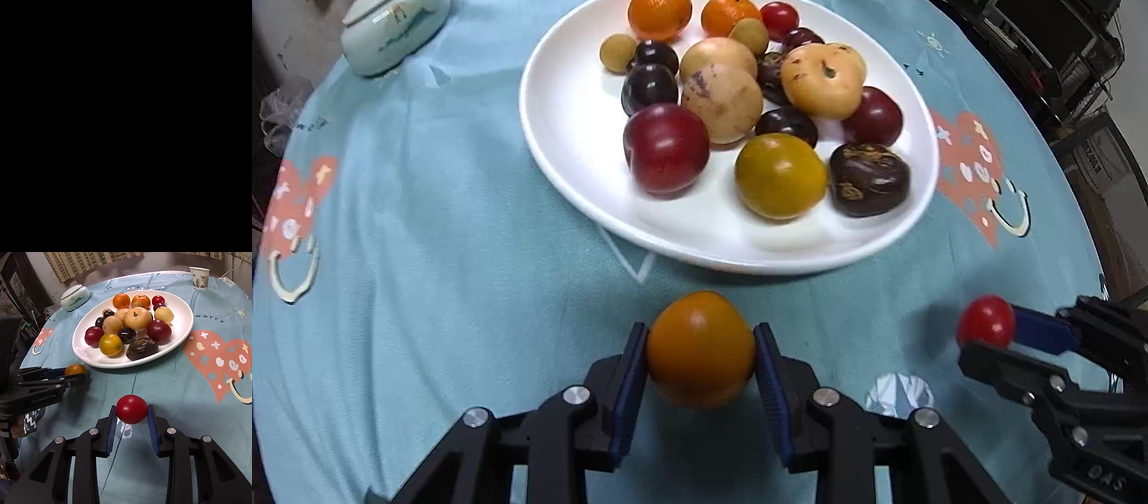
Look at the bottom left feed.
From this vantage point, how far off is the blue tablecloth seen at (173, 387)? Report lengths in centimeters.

15.9 cm

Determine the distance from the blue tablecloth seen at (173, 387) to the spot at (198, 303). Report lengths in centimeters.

24.9 cm

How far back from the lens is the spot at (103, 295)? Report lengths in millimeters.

383 mm

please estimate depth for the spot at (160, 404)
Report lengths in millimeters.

156 mm

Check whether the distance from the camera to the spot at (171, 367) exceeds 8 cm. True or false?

true

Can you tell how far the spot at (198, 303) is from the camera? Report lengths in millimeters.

223 mm

